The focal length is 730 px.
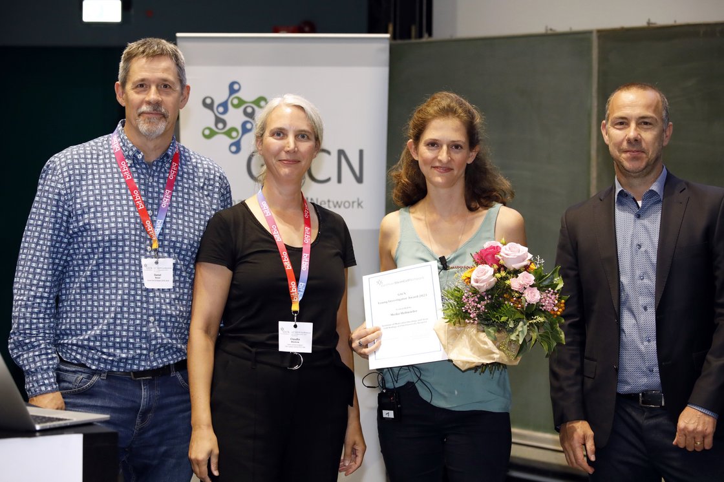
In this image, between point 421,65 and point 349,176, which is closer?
point 349,176

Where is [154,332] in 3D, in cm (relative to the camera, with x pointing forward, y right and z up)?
(246, -70, -31)

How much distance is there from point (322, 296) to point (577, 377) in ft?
3.22

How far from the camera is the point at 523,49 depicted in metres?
4.95

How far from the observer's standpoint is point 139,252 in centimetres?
249

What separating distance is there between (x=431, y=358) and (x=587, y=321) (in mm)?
639

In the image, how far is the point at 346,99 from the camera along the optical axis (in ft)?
14.4

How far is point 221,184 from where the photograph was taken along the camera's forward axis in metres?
2.79

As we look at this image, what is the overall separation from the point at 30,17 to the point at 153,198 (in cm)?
480

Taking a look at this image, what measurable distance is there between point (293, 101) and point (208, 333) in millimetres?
879

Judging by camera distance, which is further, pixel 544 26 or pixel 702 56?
pixel 544 26

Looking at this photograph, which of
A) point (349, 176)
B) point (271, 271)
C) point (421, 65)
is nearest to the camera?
point (271, 271)

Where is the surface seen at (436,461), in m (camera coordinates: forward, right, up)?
(2.56, 0.26, -0.78)

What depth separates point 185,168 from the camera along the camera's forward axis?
8.89ft

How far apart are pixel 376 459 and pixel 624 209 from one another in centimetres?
239

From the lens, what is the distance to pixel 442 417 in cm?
251

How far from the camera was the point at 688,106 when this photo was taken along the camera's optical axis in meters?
4.56

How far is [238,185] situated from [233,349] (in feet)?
7.05

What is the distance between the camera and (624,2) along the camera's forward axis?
5348 mm

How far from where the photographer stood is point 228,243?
2.46m

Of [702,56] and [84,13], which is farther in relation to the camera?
[84,13]

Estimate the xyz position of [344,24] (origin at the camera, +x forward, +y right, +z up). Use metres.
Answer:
(6.26, -0.15, 1.86)

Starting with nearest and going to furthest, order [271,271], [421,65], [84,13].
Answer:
[271,271]
[421,65]
[84,13]
